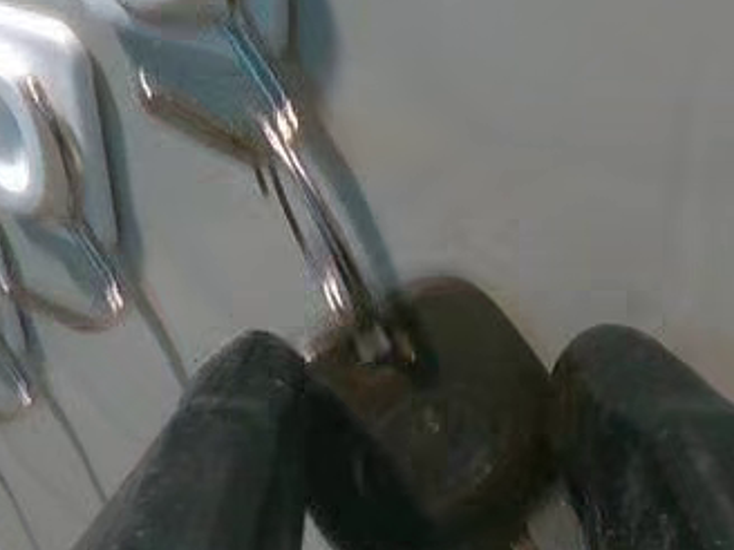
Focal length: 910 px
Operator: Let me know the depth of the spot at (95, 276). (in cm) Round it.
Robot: Approx. 17 cm
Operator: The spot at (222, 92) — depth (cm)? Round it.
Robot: Approx. 12 cm
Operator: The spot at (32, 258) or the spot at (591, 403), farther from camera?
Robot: The spot at (32, 258)
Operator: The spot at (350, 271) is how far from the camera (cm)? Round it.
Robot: Approx. 12 cm
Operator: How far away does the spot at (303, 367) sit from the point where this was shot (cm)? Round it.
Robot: Approx. 10 cm
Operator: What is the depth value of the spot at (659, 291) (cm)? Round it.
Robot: Approx. 9 cm
